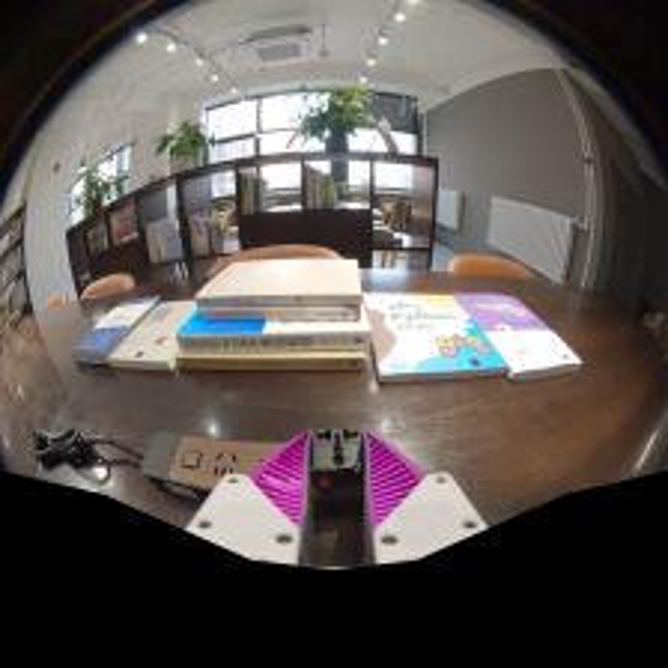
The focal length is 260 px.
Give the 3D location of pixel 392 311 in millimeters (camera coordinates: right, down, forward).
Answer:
(102, -38, 456)

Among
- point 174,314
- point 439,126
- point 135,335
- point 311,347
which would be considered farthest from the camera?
point 439,126

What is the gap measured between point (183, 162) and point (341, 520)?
1.994 metres

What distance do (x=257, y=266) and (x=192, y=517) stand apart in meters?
0.397

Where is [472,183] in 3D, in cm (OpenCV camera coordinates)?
(222.8, -241.6, 324.6)

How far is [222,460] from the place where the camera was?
189 mm

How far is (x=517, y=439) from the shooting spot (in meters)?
0.223

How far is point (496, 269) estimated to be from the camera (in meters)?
0.760

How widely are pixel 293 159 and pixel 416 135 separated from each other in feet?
17.299

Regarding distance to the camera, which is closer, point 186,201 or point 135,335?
point 135,335

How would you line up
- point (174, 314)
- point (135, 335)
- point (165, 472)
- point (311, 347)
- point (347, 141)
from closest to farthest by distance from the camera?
point (165, 472), point (311, 347), point (135, 335), point (174, 314), point (347, 141)

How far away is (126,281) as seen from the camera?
74.4 centimetres

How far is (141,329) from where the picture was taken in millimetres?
409

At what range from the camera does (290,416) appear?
10.90 inches

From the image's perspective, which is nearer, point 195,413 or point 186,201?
point 195,413

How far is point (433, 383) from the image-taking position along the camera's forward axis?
318 millimetres

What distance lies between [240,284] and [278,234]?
1.169 meters

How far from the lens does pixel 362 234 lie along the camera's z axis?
4.596 feet

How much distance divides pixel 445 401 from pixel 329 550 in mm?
215

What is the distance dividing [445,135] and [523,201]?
258.3cm

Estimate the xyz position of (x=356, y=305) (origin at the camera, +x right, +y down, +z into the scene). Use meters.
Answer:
(0.029, -0.036, 0.341)

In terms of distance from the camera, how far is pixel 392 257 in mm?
2942

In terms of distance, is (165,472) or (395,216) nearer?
(165,472)
